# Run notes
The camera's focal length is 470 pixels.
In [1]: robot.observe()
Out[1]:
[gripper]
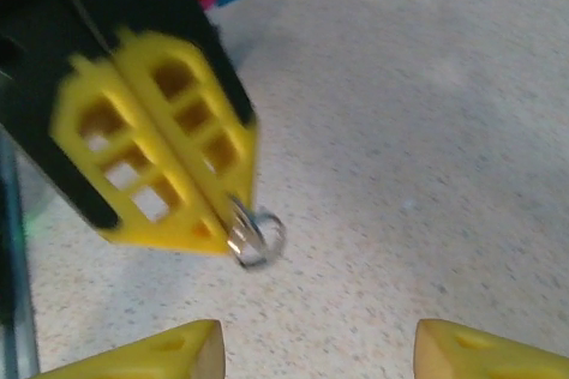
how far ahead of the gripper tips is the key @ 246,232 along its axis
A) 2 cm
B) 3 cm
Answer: B)
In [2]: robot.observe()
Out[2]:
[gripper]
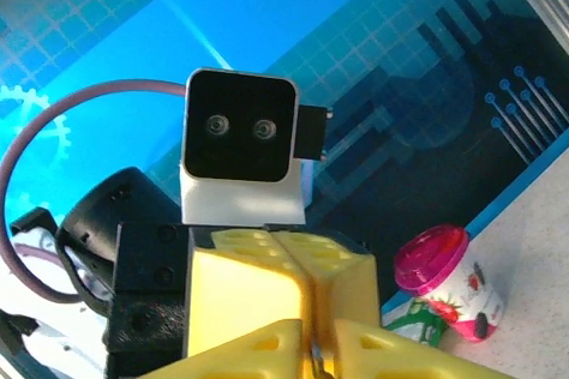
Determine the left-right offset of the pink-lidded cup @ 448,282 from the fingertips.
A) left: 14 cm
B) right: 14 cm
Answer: B)
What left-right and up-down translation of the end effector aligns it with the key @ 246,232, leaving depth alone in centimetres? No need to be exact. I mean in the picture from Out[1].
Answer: Left: 2 cm and up: 0 cm
